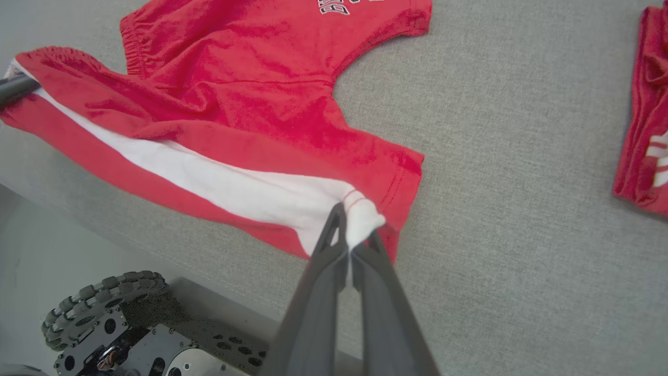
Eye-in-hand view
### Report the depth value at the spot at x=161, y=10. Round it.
10 in

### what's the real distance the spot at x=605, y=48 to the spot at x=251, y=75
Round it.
11 in

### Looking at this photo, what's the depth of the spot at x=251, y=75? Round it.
9 in

